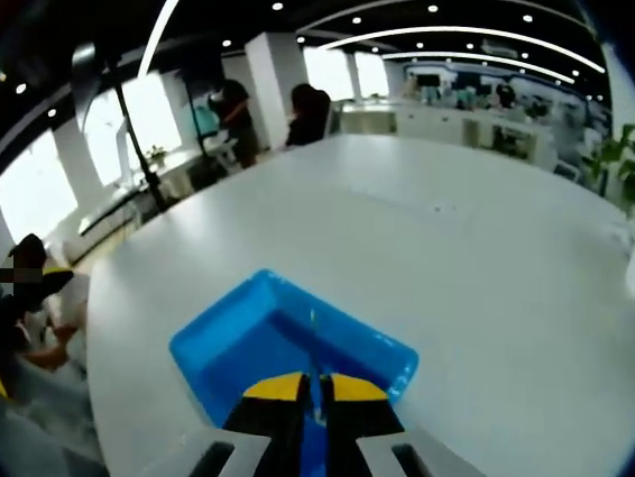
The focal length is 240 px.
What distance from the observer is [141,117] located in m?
2.60

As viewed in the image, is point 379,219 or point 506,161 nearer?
point 379,219

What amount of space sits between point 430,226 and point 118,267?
66.2cm

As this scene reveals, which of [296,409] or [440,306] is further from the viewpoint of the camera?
[440,306]

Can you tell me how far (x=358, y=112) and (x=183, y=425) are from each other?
3.58m

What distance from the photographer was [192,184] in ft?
7.62

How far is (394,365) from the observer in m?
0.15

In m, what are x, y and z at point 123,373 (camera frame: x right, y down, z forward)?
(-0.247, 0.164, 0.189)

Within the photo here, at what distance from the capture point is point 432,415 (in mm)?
130

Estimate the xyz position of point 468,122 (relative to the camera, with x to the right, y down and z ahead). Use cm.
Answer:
(155.0, -123.2, 188.6)

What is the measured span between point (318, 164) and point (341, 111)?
1.31 m

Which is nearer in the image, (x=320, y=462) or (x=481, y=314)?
(x=320, y=462)

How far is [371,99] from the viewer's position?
4.14 m

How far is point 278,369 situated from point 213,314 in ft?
0.26

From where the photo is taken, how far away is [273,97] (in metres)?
3.17

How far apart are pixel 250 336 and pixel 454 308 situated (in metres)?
0.22

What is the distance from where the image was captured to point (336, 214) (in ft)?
1.36

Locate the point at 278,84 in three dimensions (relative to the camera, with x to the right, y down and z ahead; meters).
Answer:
(-0.563, -2.332, 3.009)

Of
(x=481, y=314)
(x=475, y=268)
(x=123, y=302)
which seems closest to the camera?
(x=481, y=314)

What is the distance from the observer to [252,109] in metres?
3.69

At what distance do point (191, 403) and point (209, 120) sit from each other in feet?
6.05

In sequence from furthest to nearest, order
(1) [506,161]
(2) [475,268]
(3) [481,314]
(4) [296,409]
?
(1) [506,161]
(2) [475,268]
(3) [481,314]
(4) [296,409]

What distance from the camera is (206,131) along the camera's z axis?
156.0cm
